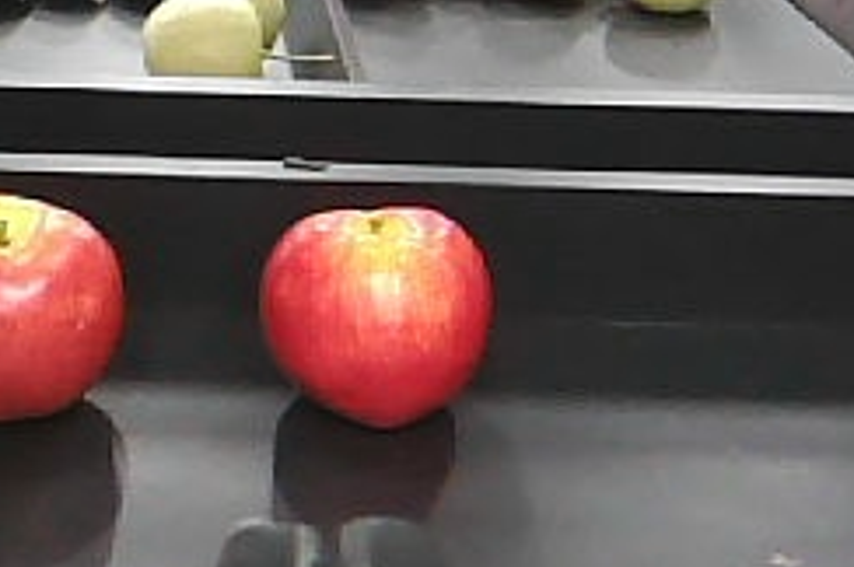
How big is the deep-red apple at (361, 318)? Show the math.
True size ~ 9.7 cm
Opposite edges: (260, 318), (491, 318)
Apparent size = 491 - 260 = 231 px
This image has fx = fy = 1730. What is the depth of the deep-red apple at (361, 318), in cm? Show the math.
Distance from the camera = focal length * true size / apparent size = 1730 * 9.7 / 231 = 72.6 cm
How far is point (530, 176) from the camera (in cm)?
82.8
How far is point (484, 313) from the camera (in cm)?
73.2
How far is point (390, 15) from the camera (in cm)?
131.5
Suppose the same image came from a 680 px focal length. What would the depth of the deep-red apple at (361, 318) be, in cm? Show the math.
Distance from the camera = focal length * true size / apparent size = 680 * 9.7 / 231 = 28.6 cm
